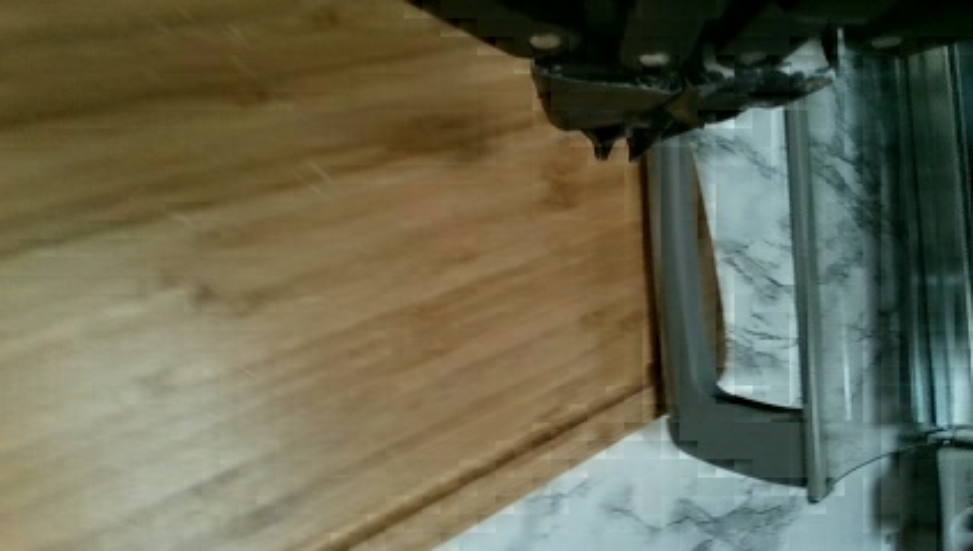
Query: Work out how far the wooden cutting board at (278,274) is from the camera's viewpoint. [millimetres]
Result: 231 mm.
